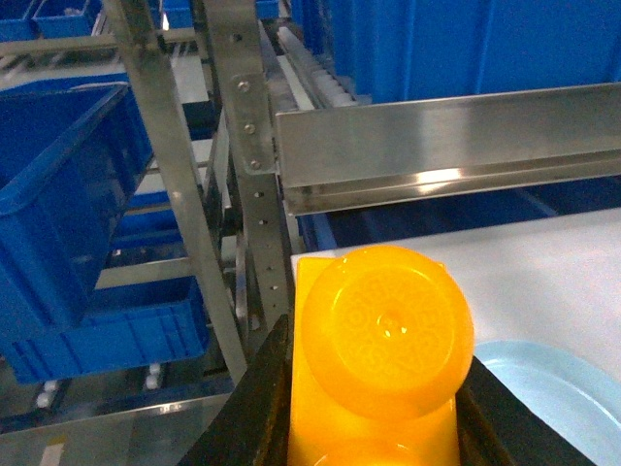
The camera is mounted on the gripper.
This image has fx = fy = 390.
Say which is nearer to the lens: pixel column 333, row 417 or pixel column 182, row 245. Pixel column 333, row 417.
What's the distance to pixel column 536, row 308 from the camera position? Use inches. 15.5 inches.
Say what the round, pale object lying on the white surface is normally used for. It looks like a plate, which is normally used for serving or holding food.
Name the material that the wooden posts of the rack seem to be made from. They look like metal, not wood.
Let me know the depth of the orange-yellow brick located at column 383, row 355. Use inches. 2.5 inches.
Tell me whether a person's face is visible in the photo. No, there is no person's face in view.
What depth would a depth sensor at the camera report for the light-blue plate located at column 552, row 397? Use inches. 12.6 inches.
